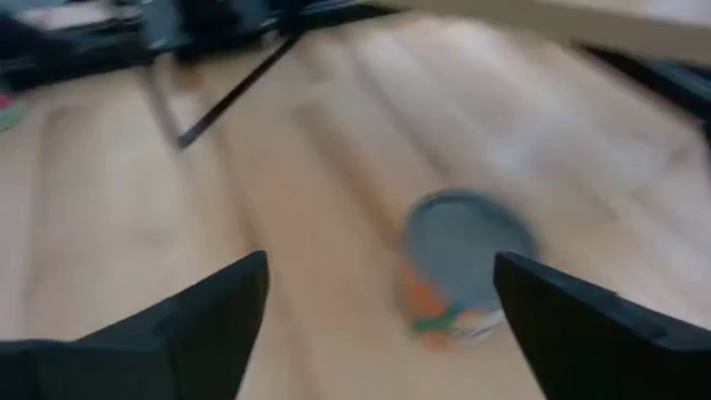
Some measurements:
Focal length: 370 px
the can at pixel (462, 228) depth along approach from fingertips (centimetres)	6.9
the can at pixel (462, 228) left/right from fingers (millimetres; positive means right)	45
